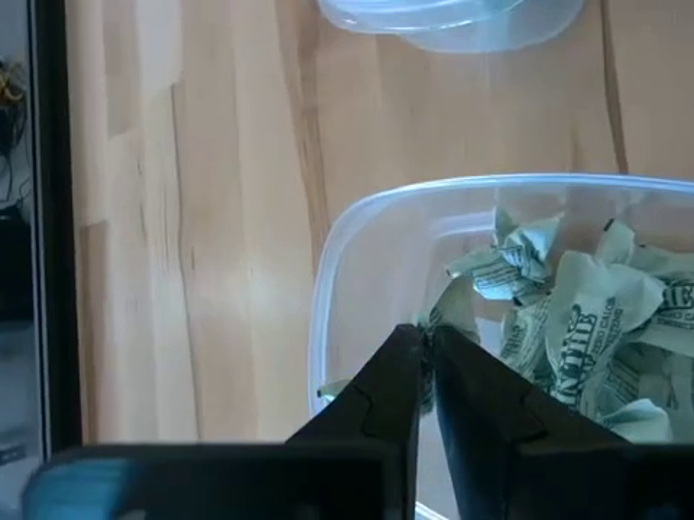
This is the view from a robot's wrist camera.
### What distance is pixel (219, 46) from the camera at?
From where the picture was taken, pixel (219, 46) is about 25.8 centimeters away.

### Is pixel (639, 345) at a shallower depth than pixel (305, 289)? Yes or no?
Yes.

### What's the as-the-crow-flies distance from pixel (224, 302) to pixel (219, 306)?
A straight line from pixel (224, 302) to pixel (219, 306) would be 0.6 centimeters long.

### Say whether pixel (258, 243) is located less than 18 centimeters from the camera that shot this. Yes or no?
No.

